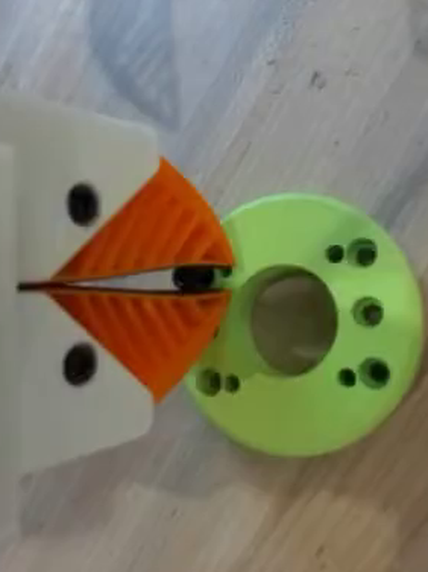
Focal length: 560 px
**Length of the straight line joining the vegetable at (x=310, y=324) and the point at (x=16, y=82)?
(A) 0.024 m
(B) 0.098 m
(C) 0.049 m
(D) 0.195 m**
D

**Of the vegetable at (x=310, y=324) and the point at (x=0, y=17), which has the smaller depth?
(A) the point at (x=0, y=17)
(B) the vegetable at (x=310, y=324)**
B

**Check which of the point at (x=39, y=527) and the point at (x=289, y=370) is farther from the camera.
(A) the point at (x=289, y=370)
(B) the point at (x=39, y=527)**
B

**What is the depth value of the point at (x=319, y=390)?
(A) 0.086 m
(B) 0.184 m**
B

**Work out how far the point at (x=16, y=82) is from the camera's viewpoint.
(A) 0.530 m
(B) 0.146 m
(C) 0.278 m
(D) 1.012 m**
C

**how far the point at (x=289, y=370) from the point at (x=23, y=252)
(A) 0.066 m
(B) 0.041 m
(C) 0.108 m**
C

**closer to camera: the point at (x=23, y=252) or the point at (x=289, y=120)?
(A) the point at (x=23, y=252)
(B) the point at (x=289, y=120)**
A

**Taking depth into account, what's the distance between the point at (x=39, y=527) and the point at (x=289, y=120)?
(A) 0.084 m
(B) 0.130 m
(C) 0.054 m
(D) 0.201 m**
D

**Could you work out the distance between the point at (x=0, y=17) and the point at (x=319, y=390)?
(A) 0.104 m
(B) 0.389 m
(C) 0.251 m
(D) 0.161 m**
C

